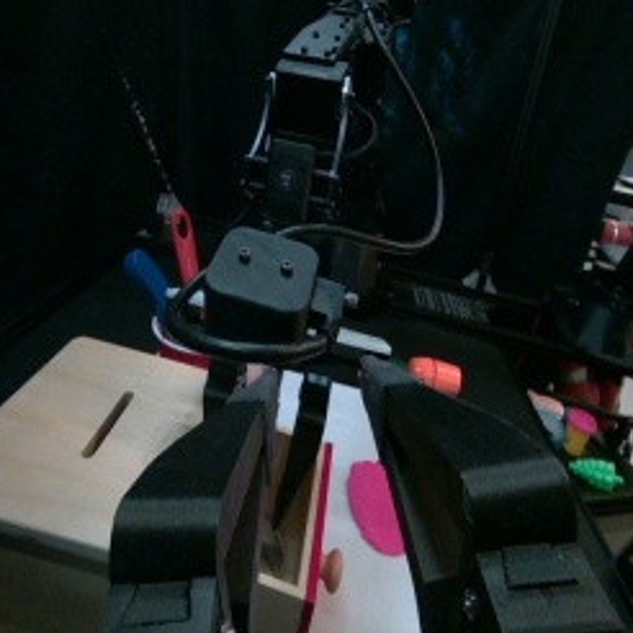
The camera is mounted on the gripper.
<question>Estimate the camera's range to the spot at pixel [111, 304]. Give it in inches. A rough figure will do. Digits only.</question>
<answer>24</answer>
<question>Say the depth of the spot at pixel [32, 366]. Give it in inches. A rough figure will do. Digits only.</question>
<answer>18</answer>
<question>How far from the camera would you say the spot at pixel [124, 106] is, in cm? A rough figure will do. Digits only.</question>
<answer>74</answer>
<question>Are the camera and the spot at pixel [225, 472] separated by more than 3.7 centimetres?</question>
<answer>Yes.</answer>
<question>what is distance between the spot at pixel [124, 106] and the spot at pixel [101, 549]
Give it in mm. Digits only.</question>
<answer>695</answer>
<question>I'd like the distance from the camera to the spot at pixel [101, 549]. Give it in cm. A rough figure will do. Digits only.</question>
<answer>21</answer>
